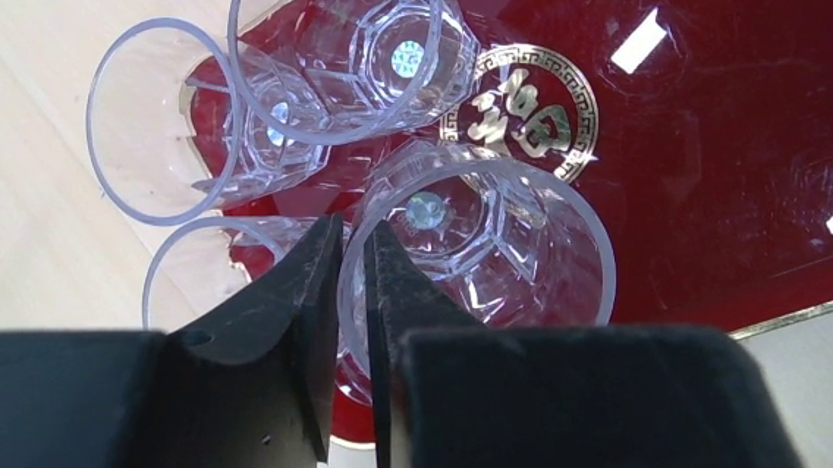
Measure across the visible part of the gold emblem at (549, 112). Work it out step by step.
Actual span ≈ 4.2 cm
Edges: (478, 89), (597, 128)
Apparent span = √((597 - 478)² + (128 - 89)²) = 125 px
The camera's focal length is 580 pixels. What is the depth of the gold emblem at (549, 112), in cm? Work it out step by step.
Depth = focal length · actual span / apparent span = 580 · 4.2 / 125 = 19.5 cm
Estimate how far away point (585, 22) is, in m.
0.190
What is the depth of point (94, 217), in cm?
29.3
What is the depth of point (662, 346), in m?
0.033
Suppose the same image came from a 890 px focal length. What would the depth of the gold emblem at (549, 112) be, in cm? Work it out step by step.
Depth = focal length · actual span / apparent span = 890 · 4.2 / 125 = 29.9 cm
